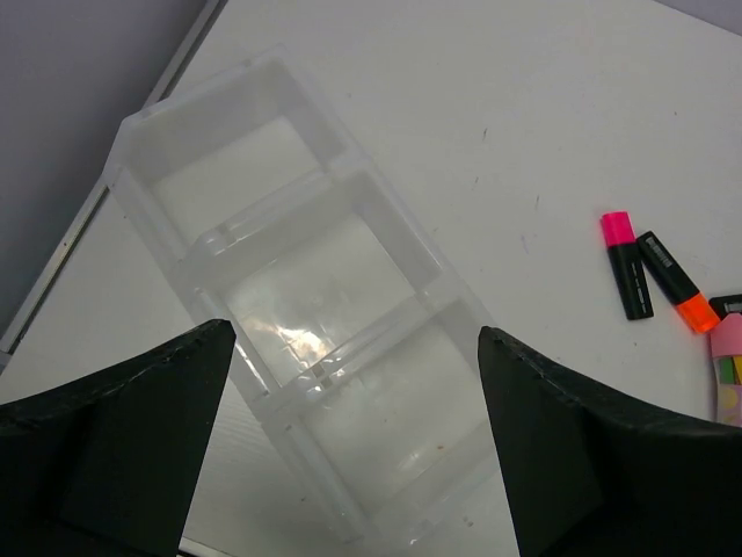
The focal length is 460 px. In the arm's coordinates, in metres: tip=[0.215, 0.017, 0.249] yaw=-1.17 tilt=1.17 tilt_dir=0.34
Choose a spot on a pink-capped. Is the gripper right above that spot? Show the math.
Pink-capped: pixel (615, 223)
Going straight down, the gripper lands at: (329, 376)
Error right in the picture ≈ 0.270 m
Error up in the picture ≈ 0.152 m
Picture right, in the arm's axes = (cos(yaw), sin(yaw)) = (cos(-1.17), sin(-1.17)) = (0.390, -0.921)
Picture up, in the arm's axes = (-sin(yaw), cos(yaw)) = (0.921, 0.390)
Move = error right × picture right + error up × picture up = 0.270 × (0.390, -0.921) + 0.152 × (0.921, 0.390) = (0.245, -0.189) m
New position = tip + move = (0.215, 0.017) + (0.245, -0.189) = (0.460, -0.172) m
Length of the move = √(0.245² + (-0.189)²) = 0.309 m
Lined up (within 0.02 m)? 0.309 ≥ 0.02, so no
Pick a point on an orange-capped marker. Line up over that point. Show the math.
Orange-capped marker: pixel (684, 295)
Going straight down, the gripper lands at: (329, 376)
Error right in the picture ≈ 0.331 m
Error up in the picture ≈ 0.084 m
Picture right, in the arm's axes = (cos(yaw), sin(yaw)) = (cos(-1.17), sin(-1.17)) = (0.390, -0.921)
Picture up, in the arm's axes = (-sin(yaw), cos(yaw)) = (0.921, 0.390)
Move = error right × picture right + error up × picture up = 0.331 × (0.390, -0.921) + 0.084 × (0.921, 0.390) = (0.206, -0.272) m
New position = tip + move = (0.215, 0.017) + (0.206, -0.272) = (0.421, -0.255) m
Length of the move = √(0.206² + (-0.272)²) = 0.341 m
Lined up already (within 0.02 m)? 0.341 ≥ 0.02, so no
